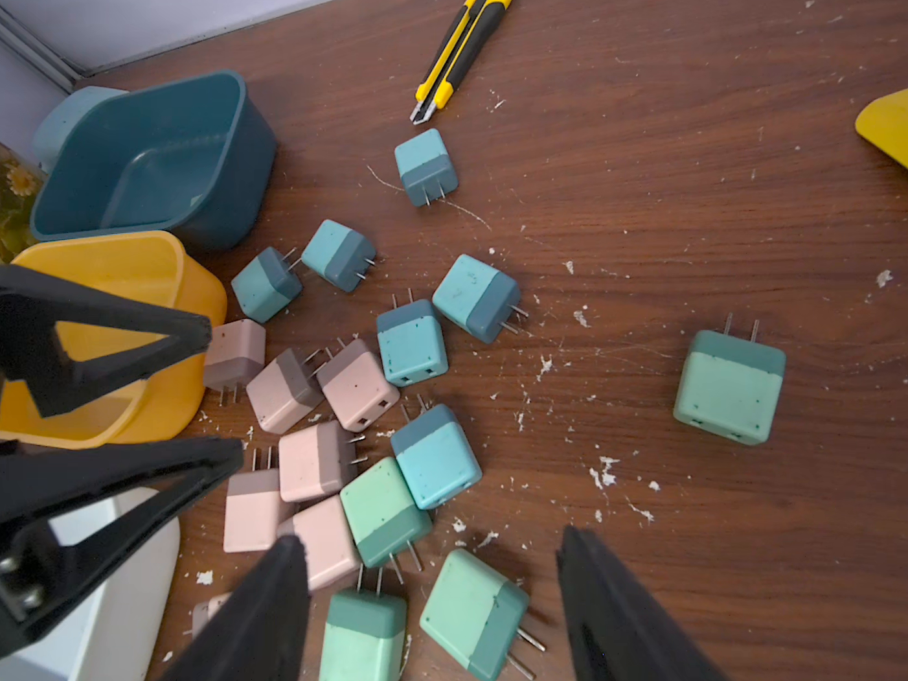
required lateral move for the yellow box at pixel (181,384)	Left.
the yellow box at pixel (181,384) distance along gripper axis	22.0 centimetres.
